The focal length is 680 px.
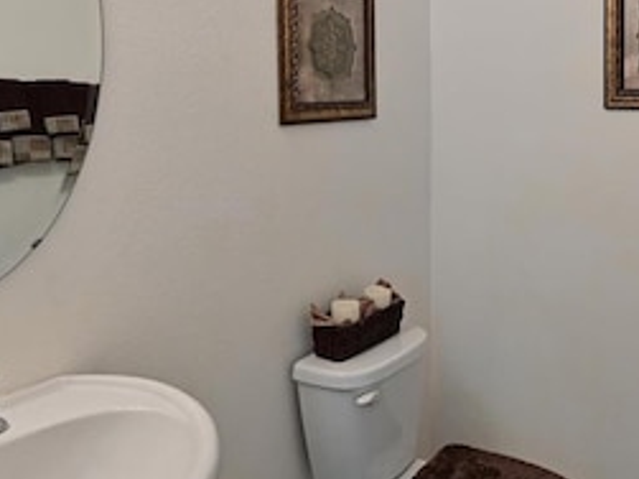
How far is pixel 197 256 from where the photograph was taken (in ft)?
5.19

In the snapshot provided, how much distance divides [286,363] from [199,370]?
0.93ft

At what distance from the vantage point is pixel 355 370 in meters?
1.77

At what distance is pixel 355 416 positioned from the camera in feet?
5.84

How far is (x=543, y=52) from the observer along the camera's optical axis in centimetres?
192

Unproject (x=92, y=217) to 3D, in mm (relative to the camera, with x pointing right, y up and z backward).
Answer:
(-427, 54, -1381)

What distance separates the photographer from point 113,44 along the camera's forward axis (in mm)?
1351

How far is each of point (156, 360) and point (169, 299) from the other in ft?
0.41

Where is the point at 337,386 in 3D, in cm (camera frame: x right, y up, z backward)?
(6, -35, -176)

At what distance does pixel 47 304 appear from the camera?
134cm

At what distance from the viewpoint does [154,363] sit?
60.4 inches

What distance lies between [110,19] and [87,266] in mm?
480

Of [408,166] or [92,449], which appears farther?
[408,166]

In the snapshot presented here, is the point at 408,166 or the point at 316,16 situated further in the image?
the point at 408,166

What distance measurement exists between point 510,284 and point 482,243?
0.15 meters

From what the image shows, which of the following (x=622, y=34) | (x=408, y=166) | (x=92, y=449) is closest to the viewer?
(x=92, y=449)

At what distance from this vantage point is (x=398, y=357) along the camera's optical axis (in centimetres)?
184

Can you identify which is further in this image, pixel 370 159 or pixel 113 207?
pixel 370 159

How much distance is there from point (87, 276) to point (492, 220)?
1252 millimetres

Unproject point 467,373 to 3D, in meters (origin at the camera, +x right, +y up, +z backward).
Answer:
(0.50, -0.42, -2.29)

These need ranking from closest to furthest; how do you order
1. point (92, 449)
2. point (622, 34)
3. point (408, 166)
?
1. point (92, 449)
2. point (622, 34)
3. point (408, 166)

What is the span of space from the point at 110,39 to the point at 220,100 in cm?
30

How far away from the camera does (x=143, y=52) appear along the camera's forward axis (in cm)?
140
